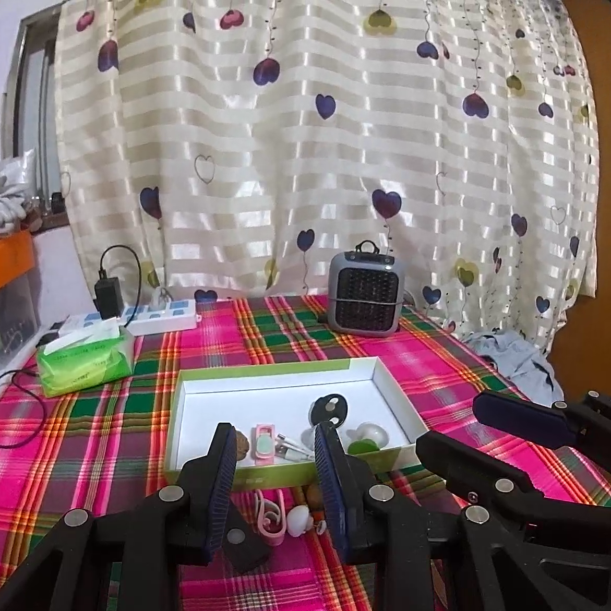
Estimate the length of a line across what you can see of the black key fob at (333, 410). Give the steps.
Actual span: about 4.0 cm
Edge pixels: (310, 409), (347, 412)
Apparent span = sqrt((347 - 310)^2 + (412 - 409)^2) = 37 px
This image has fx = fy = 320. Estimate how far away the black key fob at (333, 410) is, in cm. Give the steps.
Depth = focal length * actual span / apparent span = 320 * 4.0 / 37 = 34.6 cm
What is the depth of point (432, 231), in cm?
59.1
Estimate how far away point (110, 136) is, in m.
0.397
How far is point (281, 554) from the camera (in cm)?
20.8
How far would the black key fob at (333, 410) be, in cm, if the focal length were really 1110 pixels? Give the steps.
Depth = focal length * actual span / apparent span = 1110 * 4.0 / 37 = 120.0 cm
